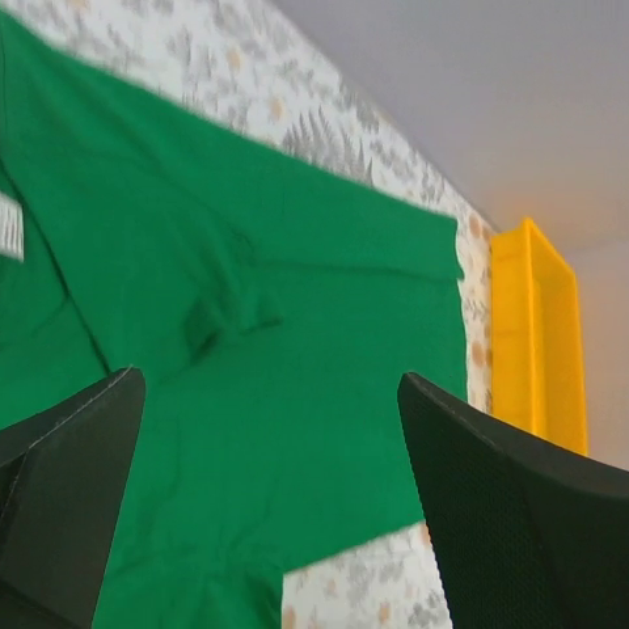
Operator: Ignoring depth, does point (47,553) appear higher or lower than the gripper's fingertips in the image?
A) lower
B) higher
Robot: A)
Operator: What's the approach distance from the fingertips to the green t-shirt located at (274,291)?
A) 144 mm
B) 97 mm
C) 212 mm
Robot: C)
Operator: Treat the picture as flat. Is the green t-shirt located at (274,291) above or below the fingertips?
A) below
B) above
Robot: B)
